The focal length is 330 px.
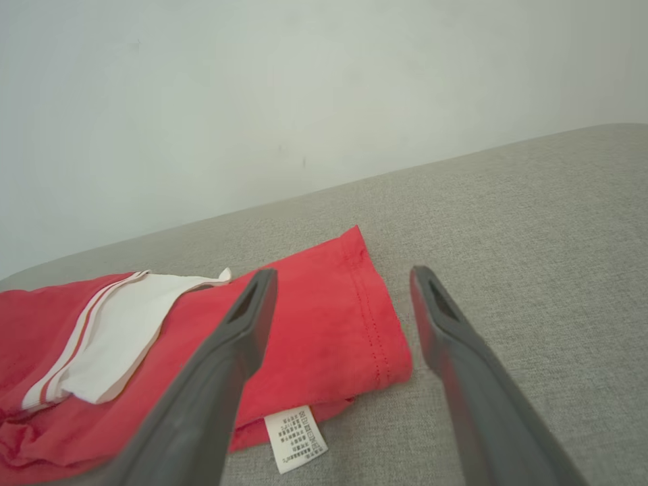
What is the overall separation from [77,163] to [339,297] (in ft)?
2.206

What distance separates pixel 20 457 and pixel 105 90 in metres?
0.577

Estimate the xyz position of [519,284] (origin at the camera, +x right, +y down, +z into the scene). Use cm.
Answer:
(12.2, 2.5, 19.3)

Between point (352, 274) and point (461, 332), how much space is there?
0.477 ft

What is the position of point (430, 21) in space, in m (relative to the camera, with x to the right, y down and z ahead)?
(0.154, -0.316, 0.479)

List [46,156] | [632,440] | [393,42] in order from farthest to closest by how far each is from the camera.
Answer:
[46,156] > [393,42] > [632,440]

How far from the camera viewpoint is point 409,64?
50.9cm

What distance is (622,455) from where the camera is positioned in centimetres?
11.2

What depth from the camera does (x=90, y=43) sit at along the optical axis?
554 millimetres

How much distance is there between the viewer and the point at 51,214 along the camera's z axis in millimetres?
715

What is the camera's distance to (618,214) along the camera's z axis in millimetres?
218

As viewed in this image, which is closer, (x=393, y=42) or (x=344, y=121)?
(x=393, y=42)

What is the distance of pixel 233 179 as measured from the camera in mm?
632

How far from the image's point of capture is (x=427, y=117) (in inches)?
21.25

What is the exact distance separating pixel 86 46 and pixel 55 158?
0.717ft

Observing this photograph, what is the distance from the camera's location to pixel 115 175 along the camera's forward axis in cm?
65.6

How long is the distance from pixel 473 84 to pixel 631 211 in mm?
366

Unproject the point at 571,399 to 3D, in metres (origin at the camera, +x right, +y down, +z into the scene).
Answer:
(0.113, 0.071, 0.134)

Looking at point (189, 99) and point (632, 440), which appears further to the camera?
point (189, 99)

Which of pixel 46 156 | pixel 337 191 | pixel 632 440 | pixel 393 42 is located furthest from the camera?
pixel 46 156

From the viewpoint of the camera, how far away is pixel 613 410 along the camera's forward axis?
0.125m

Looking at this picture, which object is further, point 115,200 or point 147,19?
point 115,200

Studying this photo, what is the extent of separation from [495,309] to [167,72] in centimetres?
59.3
